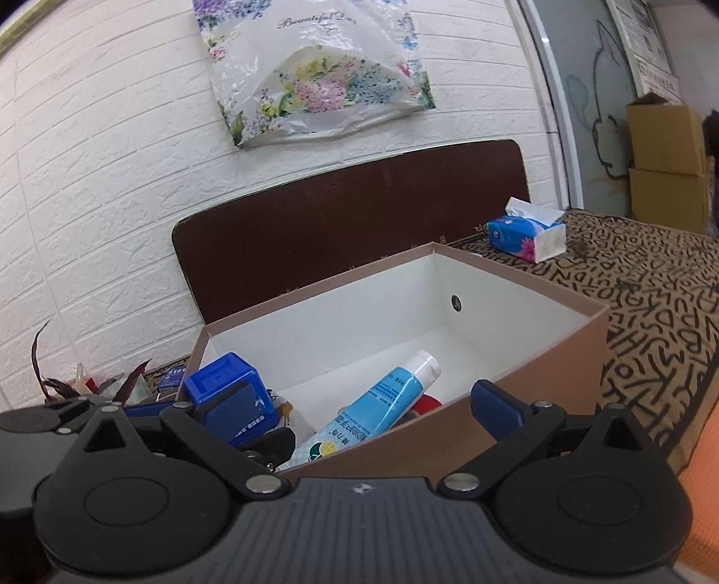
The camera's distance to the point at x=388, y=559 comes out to four centimetres.
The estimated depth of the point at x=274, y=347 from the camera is thirty-six centimetres.
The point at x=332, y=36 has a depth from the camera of forty-six centimetres.
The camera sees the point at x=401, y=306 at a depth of thirty-nine centimetres.
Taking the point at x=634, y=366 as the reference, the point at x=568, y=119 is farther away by fifty-two centimetres.
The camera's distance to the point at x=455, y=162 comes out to sixty-six centimetres.
